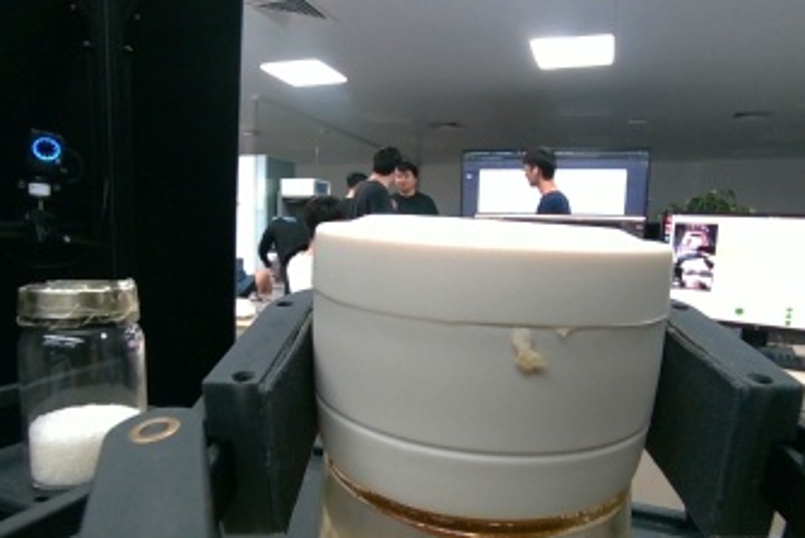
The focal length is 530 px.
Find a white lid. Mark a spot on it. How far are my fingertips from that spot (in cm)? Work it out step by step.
Where the fingertips would meet: pixel (467, 331), depth ≈ 11.2 cm
White lid: pixel (492, 351), depth ≈ 6.5 cm
Forward = object depth - fingertip depth = 6.5 - 11.2 = -4.7 cm
Right of the fingertips ≈ -0.1 cm
Down from the fingertips ≈ -0.1 cm
Straight-line distance = √(forward² + right² + down²) = √((-4.7)² + (-0.1)² + (-0.1)²) = 4.7 cm
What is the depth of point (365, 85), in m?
4.270
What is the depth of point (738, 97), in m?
3.908
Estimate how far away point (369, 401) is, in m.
0.071
